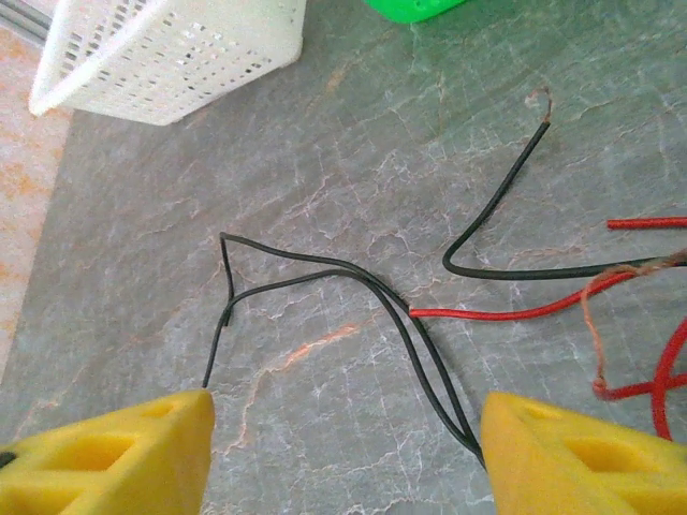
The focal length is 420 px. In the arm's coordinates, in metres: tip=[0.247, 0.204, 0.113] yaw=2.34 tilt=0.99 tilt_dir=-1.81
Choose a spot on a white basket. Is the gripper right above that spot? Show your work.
White basket: at (146, 61)
Where the gripper would land: (506, 406)
Offset right in the picture: about -0.186 m
Offset up in the picture: about 0.219 m
Picture right, in the arm's axes = (cos(yaw), sin(yaw)) = (cos(2.34), sin(2.34)) = (-0.696, 0.718)
Picture up, in the arm's axes = (-sin(yaw), cos(yaw)) = (-0.718, -0.696)
Move = offset right * picture right + offset up * picture up = -0.186 * (-0.696, 0.718) + 0.219 * (-0.718, -0.696) = (-0.028, -0.286) m
New position = tip + move = (0.247, 0.204) + (-0.028, -0.286) = (0.219, -0.082) m
Length of the move = sqrt((-0.028)^2 + (-0.286)^2) = 0.287 m
Lined up (within 0.02 m)? 0.287 >= 0.02, so no
